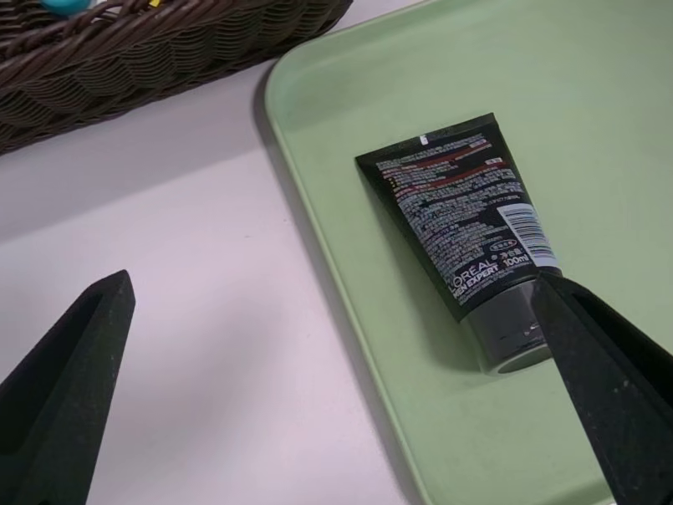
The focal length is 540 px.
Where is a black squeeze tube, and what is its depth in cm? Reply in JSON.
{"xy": [445, 176], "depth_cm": 26.8}
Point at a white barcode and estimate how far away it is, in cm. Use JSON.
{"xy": [518, 214], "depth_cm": 24.3}
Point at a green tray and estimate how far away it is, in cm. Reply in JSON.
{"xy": [656, 97], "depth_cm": 28.7}
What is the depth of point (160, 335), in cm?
27.5
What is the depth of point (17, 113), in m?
0.250
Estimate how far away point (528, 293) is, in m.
0.223
